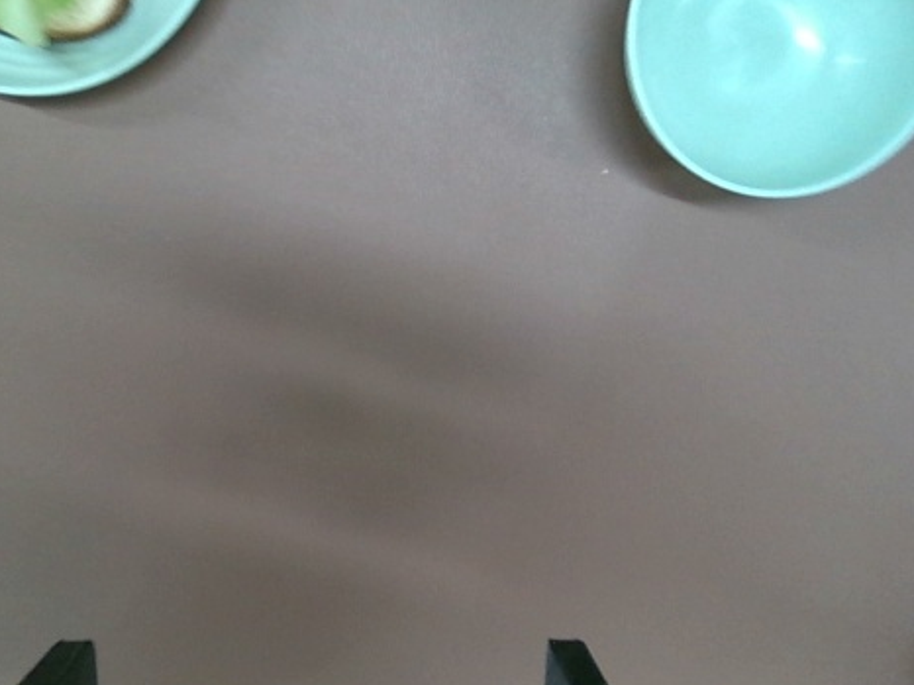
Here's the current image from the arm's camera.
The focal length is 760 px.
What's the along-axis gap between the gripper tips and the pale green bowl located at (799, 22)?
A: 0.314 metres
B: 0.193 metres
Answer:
B
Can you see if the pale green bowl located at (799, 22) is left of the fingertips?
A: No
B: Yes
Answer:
A
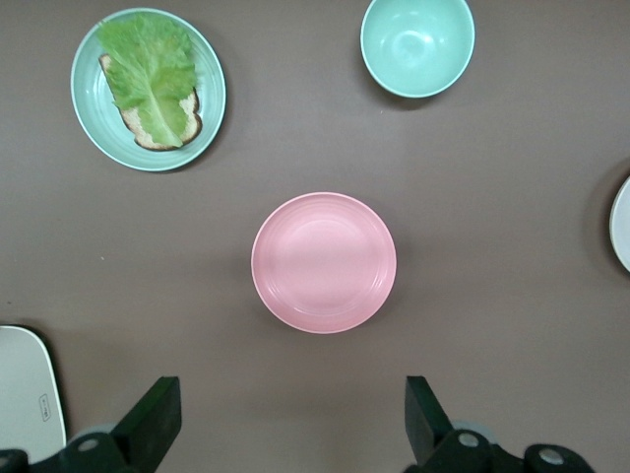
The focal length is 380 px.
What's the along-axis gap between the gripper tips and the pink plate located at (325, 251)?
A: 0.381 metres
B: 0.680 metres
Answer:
A
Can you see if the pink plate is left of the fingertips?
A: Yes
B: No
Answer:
B
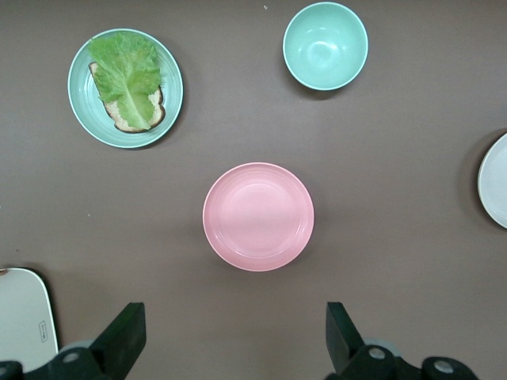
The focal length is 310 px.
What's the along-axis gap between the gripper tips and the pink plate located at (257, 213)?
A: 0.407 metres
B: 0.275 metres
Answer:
A
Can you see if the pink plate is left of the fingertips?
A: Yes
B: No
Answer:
B
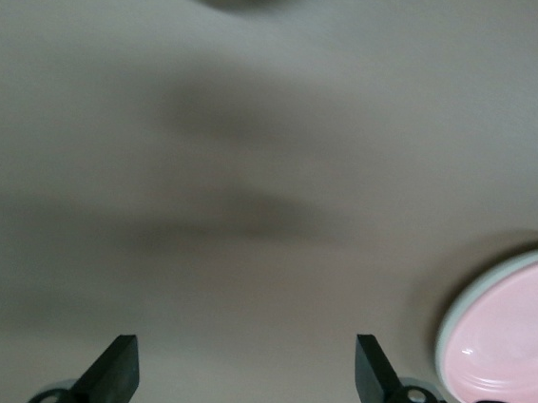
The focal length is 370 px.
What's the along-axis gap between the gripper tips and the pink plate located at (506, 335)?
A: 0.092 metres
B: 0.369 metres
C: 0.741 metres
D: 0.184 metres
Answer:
D
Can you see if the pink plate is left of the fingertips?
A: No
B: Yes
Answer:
A
